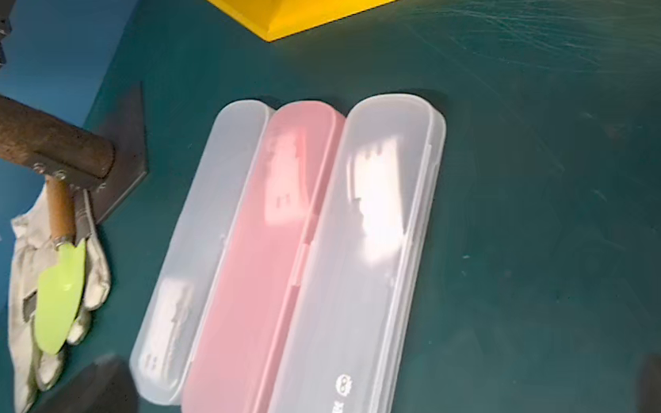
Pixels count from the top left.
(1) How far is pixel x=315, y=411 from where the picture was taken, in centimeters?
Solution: 32.9 cm from the camera.
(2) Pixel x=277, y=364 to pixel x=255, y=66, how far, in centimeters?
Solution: Somewhere around 26.2 cm.
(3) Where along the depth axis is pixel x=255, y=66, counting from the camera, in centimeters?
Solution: 50.9 cm, roughly.
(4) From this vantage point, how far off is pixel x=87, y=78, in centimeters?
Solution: It's roughly 74.6 cm from the lens.
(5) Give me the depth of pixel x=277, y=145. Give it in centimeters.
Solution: 42.4 cm.
